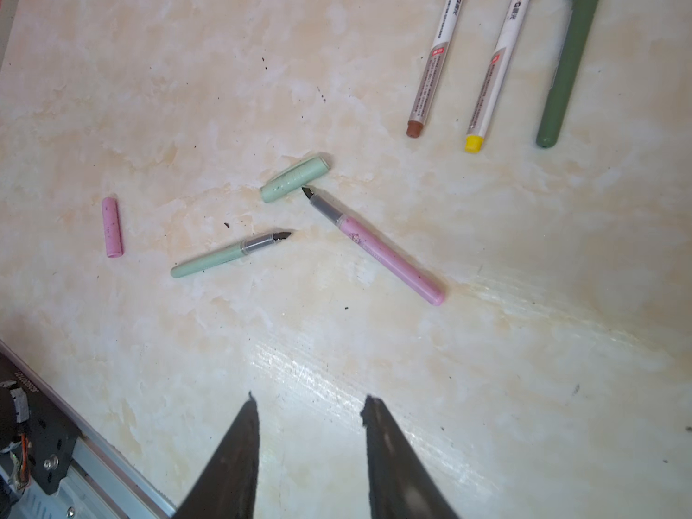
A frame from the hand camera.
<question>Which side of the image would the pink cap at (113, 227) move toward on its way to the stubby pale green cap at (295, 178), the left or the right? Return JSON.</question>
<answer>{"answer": "right"}</answer>
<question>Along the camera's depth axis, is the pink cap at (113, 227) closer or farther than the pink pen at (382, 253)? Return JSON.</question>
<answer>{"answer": "farther"}</answer>
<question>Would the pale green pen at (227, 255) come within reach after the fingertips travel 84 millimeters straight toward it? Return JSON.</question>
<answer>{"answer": false}</answer>
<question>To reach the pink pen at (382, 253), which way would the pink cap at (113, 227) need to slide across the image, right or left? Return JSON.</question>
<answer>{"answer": "right"}</answer>
